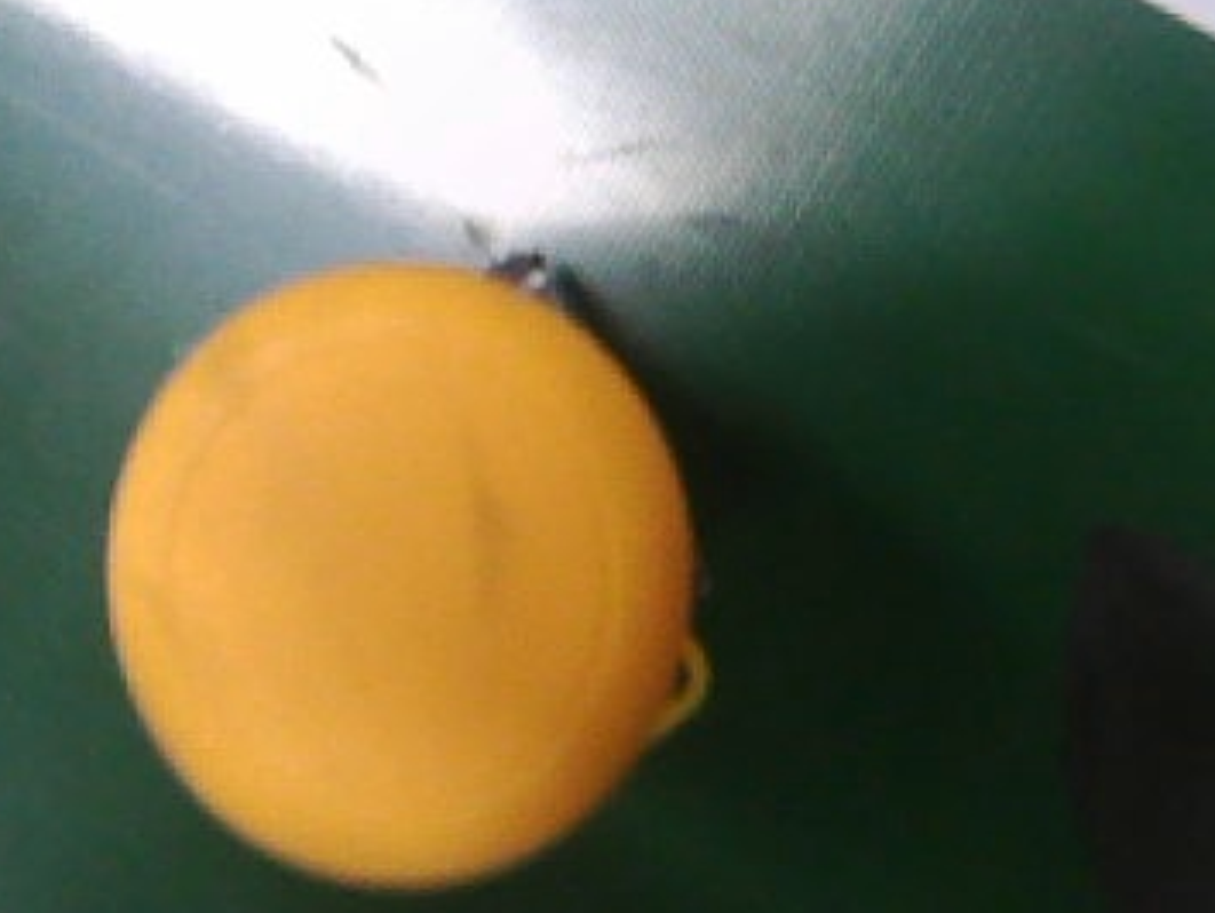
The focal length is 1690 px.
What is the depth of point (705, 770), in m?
0.18
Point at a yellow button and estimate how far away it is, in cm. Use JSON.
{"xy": [399, 571], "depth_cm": 11.0}
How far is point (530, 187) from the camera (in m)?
0.18
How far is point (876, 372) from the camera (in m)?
0.18
